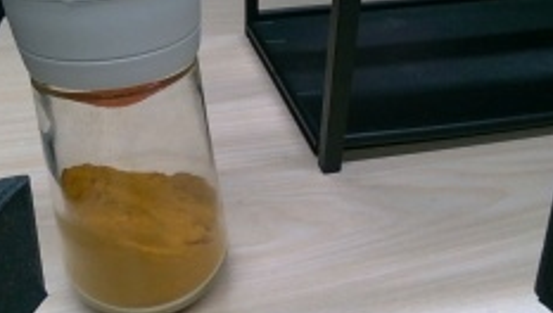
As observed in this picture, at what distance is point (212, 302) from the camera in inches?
8.54

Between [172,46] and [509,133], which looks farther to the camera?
[509,133]

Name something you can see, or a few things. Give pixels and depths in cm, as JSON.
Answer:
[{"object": "jar", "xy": [124, 122], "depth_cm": 16.1}]

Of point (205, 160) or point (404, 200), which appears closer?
point (205, 160)

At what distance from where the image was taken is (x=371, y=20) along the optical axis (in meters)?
0.455

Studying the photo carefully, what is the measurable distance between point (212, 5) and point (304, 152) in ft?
0.981

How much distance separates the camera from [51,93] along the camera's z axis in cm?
15.7

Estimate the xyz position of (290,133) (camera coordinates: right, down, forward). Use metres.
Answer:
(0.008, -0.014, 0.332)

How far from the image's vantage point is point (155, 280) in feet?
0.629

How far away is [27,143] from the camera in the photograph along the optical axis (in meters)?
0.304

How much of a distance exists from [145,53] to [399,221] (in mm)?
165

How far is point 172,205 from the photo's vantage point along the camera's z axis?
181 millimetres

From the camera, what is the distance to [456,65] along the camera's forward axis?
375 mm

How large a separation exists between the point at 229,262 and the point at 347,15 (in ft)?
0.405

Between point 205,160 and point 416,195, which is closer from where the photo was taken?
point 205,160

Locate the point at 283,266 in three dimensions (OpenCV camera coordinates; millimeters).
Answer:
(3, 51, 236)

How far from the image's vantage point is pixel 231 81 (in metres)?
0.398

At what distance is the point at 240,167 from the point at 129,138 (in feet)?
0.459
